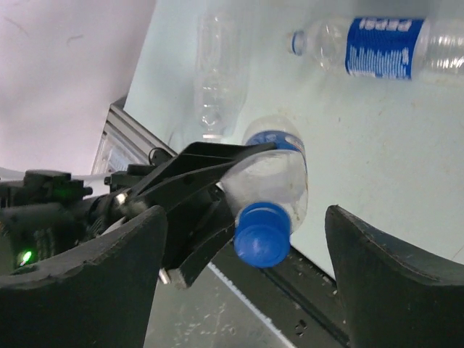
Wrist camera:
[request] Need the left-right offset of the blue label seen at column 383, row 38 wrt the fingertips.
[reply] 0.147 m right
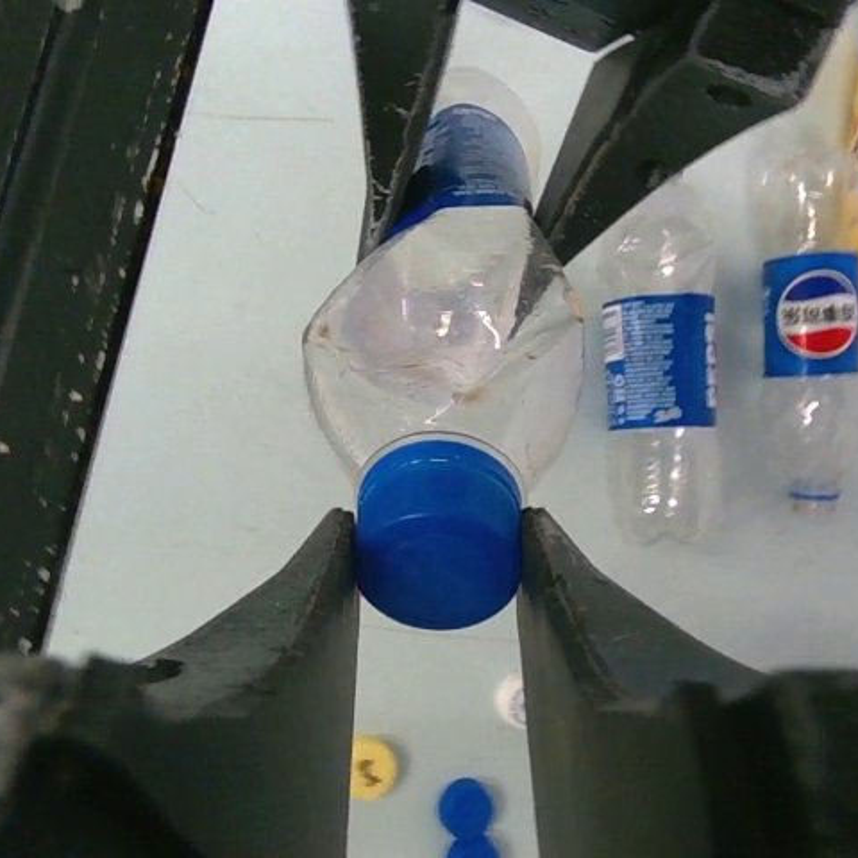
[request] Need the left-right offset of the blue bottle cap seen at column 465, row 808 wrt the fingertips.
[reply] 0.013 m right
